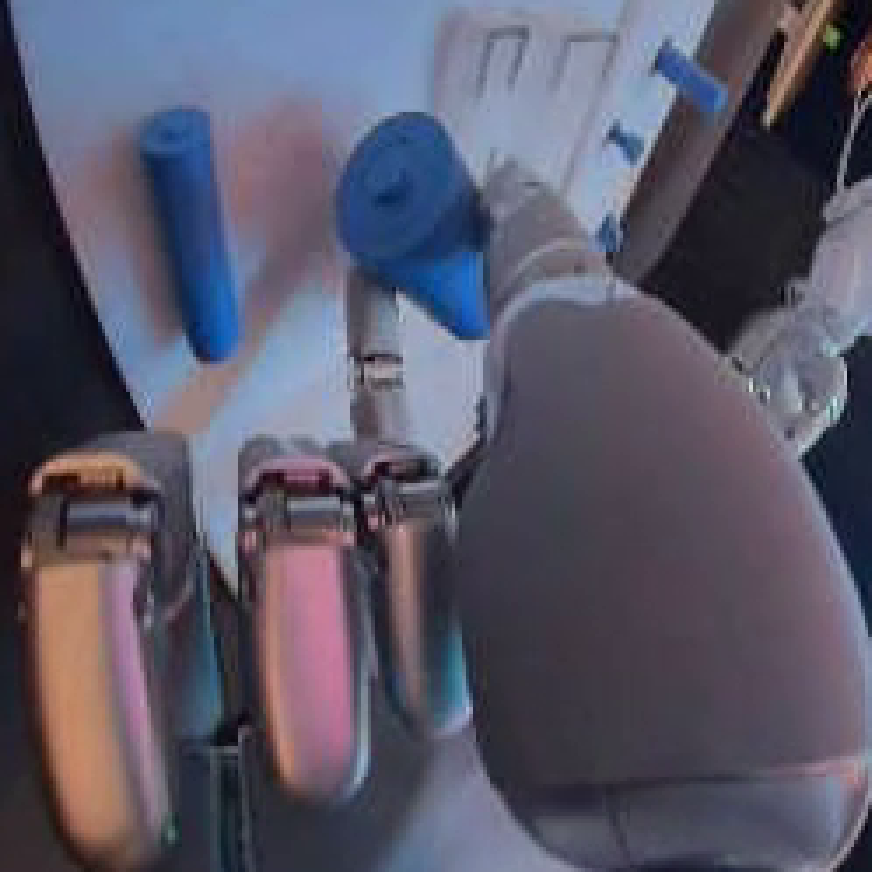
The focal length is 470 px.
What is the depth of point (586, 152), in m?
0.238
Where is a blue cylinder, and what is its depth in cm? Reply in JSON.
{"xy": [190, 229], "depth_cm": 8.5}
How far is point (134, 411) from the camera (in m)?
0.118
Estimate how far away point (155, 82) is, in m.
0.074
